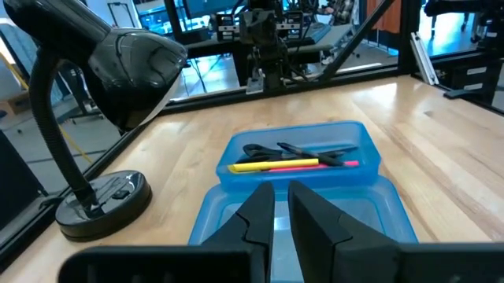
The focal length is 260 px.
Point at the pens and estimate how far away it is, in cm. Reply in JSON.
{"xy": [293, 164], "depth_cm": 35.3}
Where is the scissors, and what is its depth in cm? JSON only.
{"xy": [268, 153], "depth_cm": 41.2}
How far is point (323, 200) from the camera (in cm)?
8.4
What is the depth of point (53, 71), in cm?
27.5
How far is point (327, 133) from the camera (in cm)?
41.5
